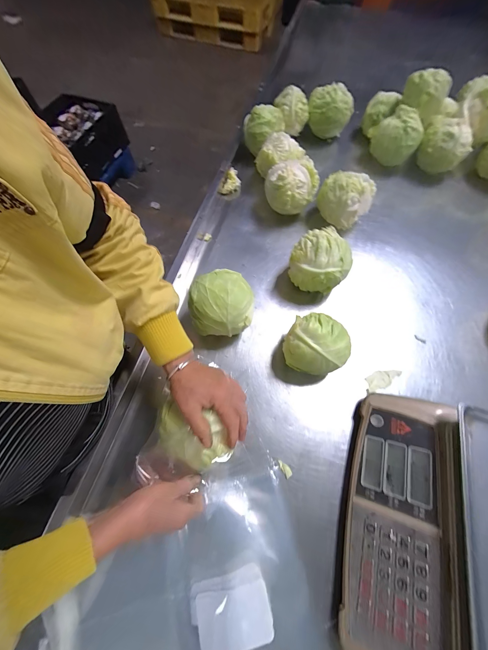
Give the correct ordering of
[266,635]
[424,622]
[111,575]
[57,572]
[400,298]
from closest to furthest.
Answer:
1. [57,572]
2. [424,622]
3. [266,635]
4. [111,575]
5. [400,298]

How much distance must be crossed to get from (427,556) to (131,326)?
46.7 cm

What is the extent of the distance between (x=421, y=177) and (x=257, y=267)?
54.7 cm

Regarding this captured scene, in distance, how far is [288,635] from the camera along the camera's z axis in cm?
31.2

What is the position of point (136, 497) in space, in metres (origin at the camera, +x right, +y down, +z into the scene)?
(-0.134, 0.214, 0.305)

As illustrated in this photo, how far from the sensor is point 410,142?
594 millimetres

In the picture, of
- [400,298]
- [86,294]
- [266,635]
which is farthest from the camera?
[400,298]

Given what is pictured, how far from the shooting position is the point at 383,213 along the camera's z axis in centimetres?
61.4

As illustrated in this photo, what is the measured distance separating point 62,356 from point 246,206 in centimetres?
62.1

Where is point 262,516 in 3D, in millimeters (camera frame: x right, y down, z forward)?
(28, 292, 373)

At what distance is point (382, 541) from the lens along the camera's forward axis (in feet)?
1.08

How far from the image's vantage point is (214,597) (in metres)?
0.33

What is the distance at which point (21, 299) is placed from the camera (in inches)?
6.53

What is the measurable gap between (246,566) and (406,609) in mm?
194

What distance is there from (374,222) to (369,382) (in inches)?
15.43

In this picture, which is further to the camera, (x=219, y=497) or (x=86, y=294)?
(x=219, y=497)

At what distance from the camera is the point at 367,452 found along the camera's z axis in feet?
1.26

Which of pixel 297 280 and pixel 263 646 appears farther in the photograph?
pixel 297 280

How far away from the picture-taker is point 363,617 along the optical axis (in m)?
0.30

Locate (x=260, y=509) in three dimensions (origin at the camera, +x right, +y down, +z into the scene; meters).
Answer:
(0.025, 0.285, 0.378)

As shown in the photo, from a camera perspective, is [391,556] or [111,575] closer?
[391,556]

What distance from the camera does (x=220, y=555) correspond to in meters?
0.35

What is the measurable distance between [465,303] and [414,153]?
1.333 feet
